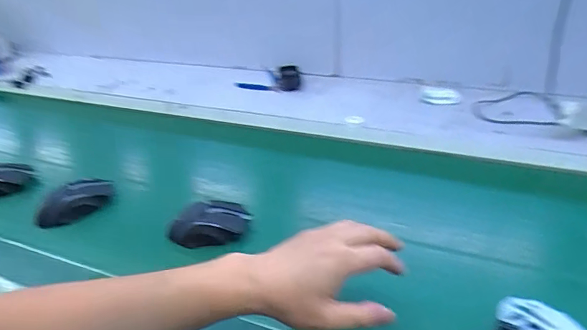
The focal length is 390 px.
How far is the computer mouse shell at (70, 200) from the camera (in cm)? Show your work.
Edges: (35, 221), (112, 182)
Real size ≈ 13.8 cm
Size in pixels = sqrt((112 - 35)^2 + (221 - 182)^2) = 86 px
Distance = focal length * real size / size in pixels = 390 * 13.8 / 86 = 62.6 cm
